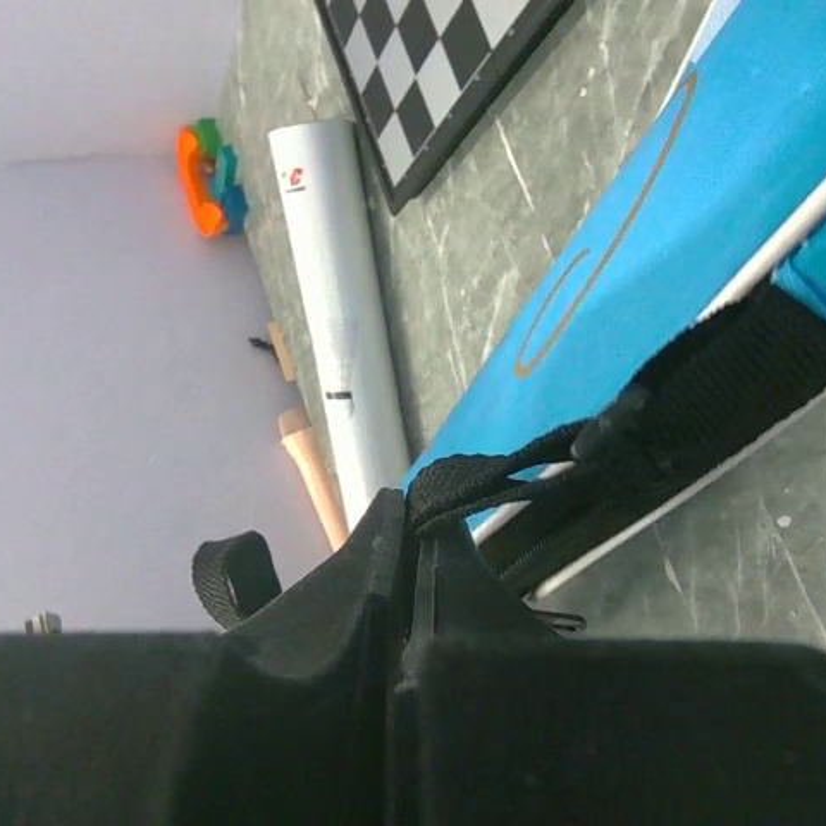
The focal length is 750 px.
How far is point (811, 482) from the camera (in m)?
0.318
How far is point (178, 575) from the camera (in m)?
0.815
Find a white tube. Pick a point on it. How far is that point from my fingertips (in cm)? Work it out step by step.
Where the fingertips would meet: pixel (420, 503), depth ≈ 14.9 cm
White tube: pixel (315, 162), depth ≈ 55.6 cm
Forward = object depth − fingertip depth = 55.6 − 14.9 = 40.7 cm
Right of the fingertips ≈ -9.4 cm
Down from the fingertips ≈ -20.3 cm
Straight-line distance = √(forward² + right² + down²) = √(40.7² + (-9.4)² + (-20.3)²) = 46.4 cm
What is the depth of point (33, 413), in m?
0.795
